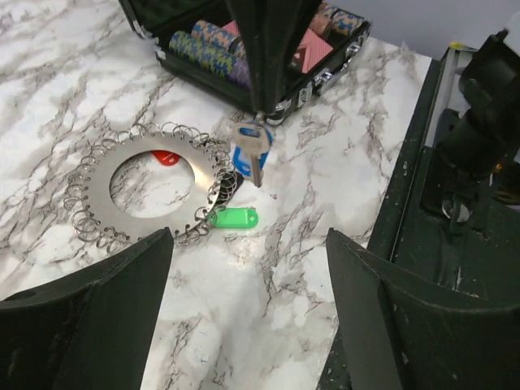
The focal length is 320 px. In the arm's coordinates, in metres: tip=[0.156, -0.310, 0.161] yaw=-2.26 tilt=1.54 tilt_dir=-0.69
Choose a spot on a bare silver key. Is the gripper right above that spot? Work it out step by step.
Bare silver key: pixel (249, 136)
Where the gripper would land: (237, 328)
Error right in the image ≈ -0.002 m
Error up in the image ≈ 0.070 m
Image right, in the arm's axes = (cos(yaw), sin(yaw)) = (cos(-2.26), sin(-2.26)) = (-0.636, -0.772)
Image up, in the arm's axes = (-sin(yaw), cos(yaw)) = (0.772, -0.636)
Move = error right × image right + error up × image up = -0.002 × (-0.636, -0.772) + 0.070 × (0.772, -0.636) = (0.055, -0.043) m
New position = tip + move = (0.156, -0.310) + (0.055, -0.043) = (0.211, -0.353) m
Length of the move = √(0.055² + (-0.043)²) = 0.070 m
Lined up (within 0.02 m)? 0.070 ≥ 0.02, so no
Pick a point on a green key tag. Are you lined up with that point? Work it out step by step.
Green key tag: pixel (239, 217)
Where the gripper would land: (237, 328)
Error right in the image ≈ -0.005 m
Error up in the image ≈ 0.105 m
Image right, in the arm's axes = (cos(yaw), sin(yaw)) = (cos(-2.26), sin(-2.26)) = (-0.636, -0.772)
Image up, in the arm's axes = (-sin(yaw), cos(yaw)) = (0.772, -0.636)
Move = error right × image right + error up × image up = -0.005 × (-0.636, -0.772) + 0.105 × (0.772, -0.636) = (0.084, -0.063) m
New position = tip + move = (0.156, -0.310) + (0.084, -0.063) = (0.240, -0.373) m
Length of the move = √(0.084² + (-0.063)²) = 0.105 m
Lined up (within 0.02 m)? 0.105 ≥ 0.02, so no
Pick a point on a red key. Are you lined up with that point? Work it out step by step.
Red key: pixel (168, 158)
Where the gripper would land: (237, 328)
Error right in the image ≈ -0.087 m
Error up in the image ≈ 0.177 m
Image right, in the arm's axes = (cos(yaw), sin(yaw)) = (cos(-2.26), sin(-2.26)) = (-0.636, -0.772)
Image up, in the arm's axes = (-sin(yaw), cos(yaw)) = (0.772, -0.636)
Move = error right × image right + error up × image up = -0.087 × (-0.636, -0.772) + 0.177 × (0.772, -0.636) = (0.192, -0.045) m
New position = tip + move = (0.156, -0.310) + (0.192, -0.045) = (0.348, -0.355) m
Length of the move = √(0.192² + (-0.045)²) = 0.197 m
Lined up (within 0.02 m)? 0.197 ≥ 0.02, so no
